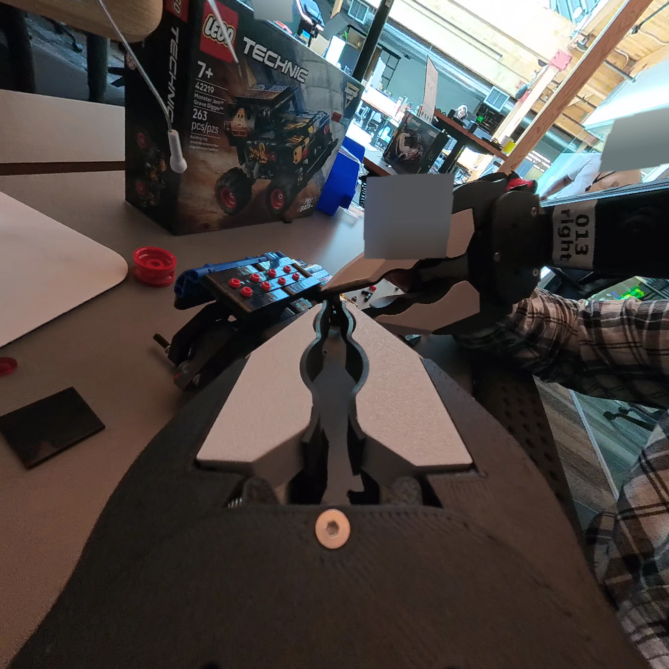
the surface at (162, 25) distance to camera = 7.9 in
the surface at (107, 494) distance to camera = 5.5 in
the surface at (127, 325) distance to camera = 8.1 in
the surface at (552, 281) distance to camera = 72.9 in
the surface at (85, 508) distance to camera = 5.2 in
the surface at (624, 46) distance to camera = 148.5 in
